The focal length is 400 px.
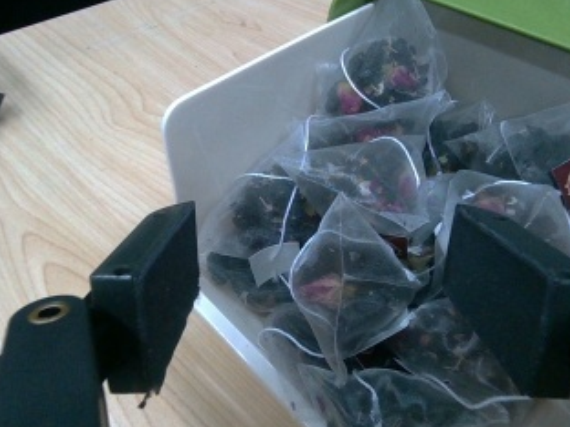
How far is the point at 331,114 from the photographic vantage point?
0.160 metres

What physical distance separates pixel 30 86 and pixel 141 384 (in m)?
0.342

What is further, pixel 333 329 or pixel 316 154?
pixel 316 154

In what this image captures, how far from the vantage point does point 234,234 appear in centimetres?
15.3

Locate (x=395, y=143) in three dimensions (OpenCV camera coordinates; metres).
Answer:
(0.038, -0.024, 0.136)

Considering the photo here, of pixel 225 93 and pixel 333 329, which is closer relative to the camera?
pixel 333 329

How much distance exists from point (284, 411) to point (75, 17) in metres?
0.432

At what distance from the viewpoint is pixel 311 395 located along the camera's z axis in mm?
122

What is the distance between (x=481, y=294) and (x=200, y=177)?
10.8cm

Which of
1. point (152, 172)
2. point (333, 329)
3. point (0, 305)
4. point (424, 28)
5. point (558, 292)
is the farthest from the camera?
point (152, 172)

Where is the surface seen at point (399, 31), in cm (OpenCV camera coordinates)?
(4.7, -7.5, 16.4)

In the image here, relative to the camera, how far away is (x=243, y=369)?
0.185 m

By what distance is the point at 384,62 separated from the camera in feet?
0.514

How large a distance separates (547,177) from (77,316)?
14.6 cm

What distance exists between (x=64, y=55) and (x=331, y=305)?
1.187 ft

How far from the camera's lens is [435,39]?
0.164 metres

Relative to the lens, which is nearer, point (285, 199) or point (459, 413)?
point (459, 413)

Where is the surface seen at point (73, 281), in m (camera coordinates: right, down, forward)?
(-0.112, 0.037, 0.210)

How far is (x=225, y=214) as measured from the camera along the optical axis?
156 mm

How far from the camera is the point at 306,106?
17.7cm

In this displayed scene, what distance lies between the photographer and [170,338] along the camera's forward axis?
0.082 metres

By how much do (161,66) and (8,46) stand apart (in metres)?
0.152

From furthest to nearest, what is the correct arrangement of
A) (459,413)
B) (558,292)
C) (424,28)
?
(424,28), (459,413), (558,292)
